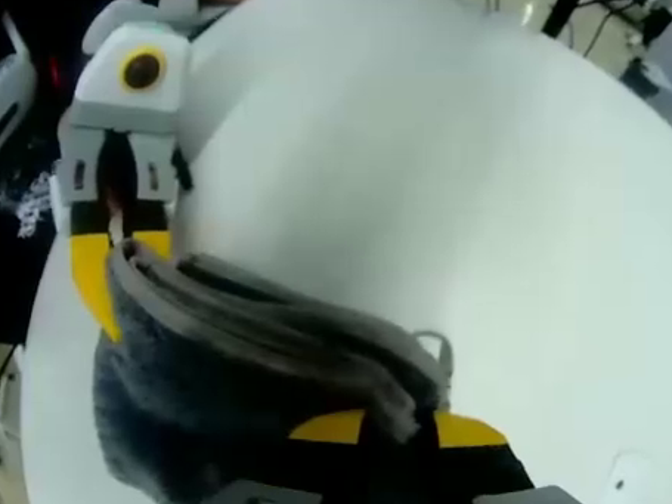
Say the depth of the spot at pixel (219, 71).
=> Roughly 0.273 m.
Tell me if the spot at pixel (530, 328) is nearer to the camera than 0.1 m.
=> No.
